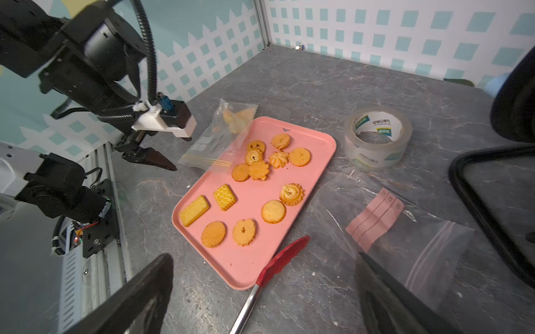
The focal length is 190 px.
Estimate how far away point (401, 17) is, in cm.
43.3
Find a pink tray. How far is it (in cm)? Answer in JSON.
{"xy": [238, 263], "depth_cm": 29.1}
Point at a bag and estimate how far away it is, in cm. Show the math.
Pixel: (210, 153)
Edge pixels: (201, 168), (238, 103)
Size in pixels = √((238 - 201)² + (168 - 103)²) = 75 px
Real size ≈ 19.7 cm
Depth = focal length × real size / size in pixels = 190 × 19.7 / 75 = 49.9 cm
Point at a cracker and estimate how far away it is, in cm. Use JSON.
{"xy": [197, 206], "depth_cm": 36.7}
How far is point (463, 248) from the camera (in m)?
0.232
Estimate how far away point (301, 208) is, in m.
0.309
